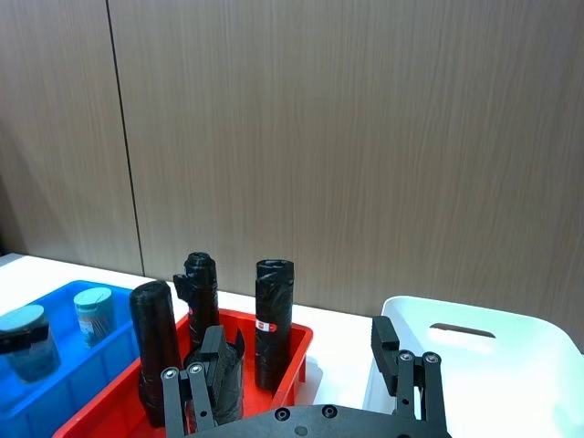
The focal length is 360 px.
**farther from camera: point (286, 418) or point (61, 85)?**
I'd go with point (61, 85).

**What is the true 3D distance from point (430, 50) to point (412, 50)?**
Roughly 0.9 inches in a straight line.

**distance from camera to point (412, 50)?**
That's 18.8 inches.

